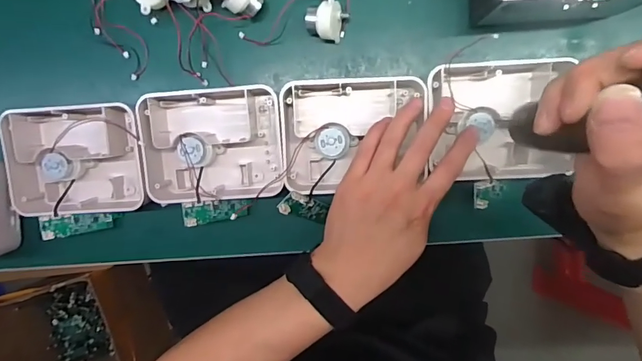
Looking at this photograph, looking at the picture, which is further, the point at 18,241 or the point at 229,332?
the point at 18,241

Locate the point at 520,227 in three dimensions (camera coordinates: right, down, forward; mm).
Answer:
(186, 44, 392)

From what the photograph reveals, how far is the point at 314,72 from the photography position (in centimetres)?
40.6

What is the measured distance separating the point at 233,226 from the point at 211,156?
0.263 ft

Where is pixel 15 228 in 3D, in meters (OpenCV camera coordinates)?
(-0.314, 0.050, 0.434)

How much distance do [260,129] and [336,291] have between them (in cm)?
17.2

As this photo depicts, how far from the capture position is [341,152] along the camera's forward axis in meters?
0.377

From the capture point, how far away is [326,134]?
0.373 metres

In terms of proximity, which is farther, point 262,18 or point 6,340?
point 6,340

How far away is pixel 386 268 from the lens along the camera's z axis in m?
0.335

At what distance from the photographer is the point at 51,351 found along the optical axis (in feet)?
3.569

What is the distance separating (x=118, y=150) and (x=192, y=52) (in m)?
0.116

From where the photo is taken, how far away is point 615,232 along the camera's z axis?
230 millimetres

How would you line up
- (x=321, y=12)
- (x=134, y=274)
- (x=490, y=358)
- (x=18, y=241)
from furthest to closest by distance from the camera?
(x=134, y=274) → (x=490, y=358) → (x=18, y=241) → (x=321, y=12)

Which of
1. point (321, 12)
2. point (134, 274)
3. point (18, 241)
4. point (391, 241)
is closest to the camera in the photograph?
point (391, 241)

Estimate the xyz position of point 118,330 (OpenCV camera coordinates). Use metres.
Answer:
(-0.438, 0.326, 0.909)

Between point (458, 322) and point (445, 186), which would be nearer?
point (445, 186)

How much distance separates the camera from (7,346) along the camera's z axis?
101.1cm

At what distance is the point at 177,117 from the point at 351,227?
208 millimetres

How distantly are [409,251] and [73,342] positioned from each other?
3.692 ft

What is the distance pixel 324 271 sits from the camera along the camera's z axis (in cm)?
34.2

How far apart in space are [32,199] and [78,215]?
4.5cm

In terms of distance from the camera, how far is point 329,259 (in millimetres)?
346
